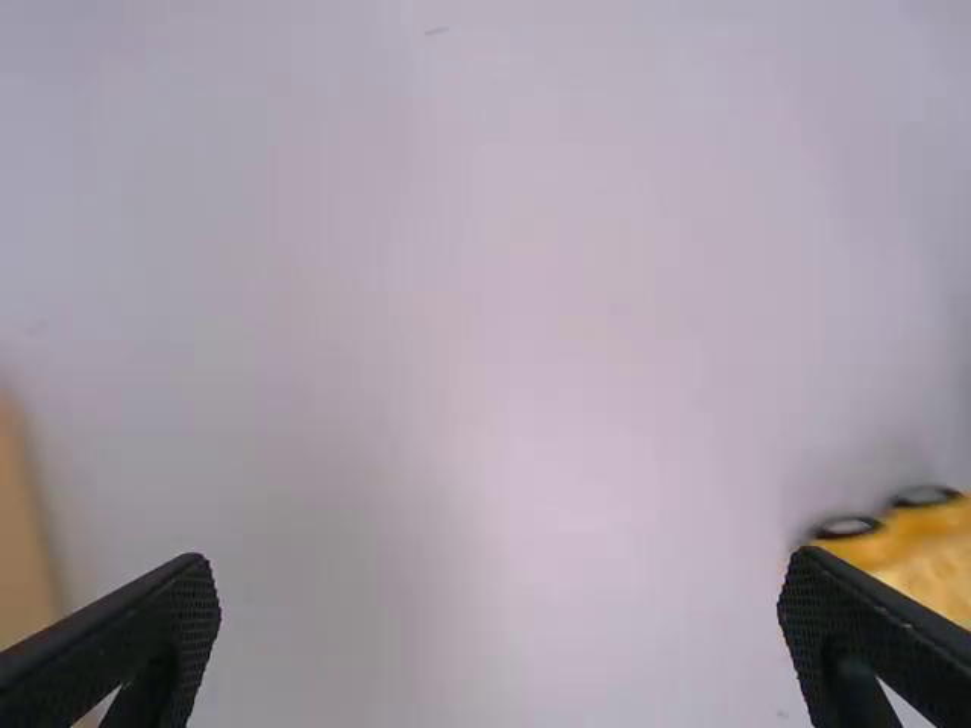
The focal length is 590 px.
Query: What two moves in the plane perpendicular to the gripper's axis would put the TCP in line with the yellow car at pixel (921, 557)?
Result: right: 18.0 cm, then down: 10.9 cm
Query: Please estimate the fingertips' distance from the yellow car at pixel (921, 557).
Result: 24.2 cm
